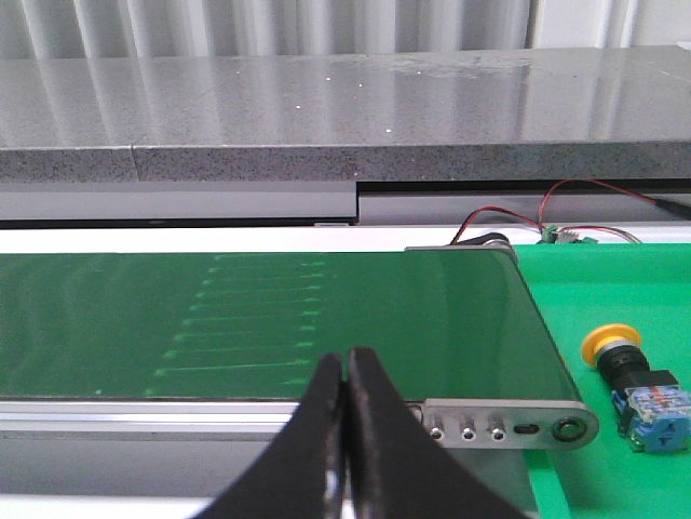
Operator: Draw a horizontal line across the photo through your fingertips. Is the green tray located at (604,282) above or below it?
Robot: Above
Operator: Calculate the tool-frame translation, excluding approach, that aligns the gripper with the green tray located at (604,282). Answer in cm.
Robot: Right by 21.7 cm, then down by 11.7 cm
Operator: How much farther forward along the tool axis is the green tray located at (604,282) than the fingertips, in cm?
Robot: 31.8 cm
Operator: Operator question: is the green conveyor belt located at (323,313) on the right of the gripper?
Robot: No
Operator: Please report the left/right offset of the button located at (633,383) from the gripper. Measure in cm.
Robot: Right by 16.7 cm
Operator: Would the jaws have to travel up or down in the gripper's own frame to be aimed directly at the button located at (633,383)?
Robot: Down
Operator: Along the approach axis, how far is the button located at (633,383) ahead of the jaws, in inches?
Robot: 6.7 in
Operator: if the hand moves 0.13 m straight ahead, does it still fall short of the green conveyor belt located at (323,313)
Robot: Yes
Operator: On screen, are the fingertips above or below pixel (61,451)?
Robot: Above
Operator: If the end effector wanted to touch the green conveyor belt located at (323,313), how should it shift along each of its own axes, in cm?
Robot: Left by 1.6 cm, then down by 8.0 cm, then forward by 19.0 cm
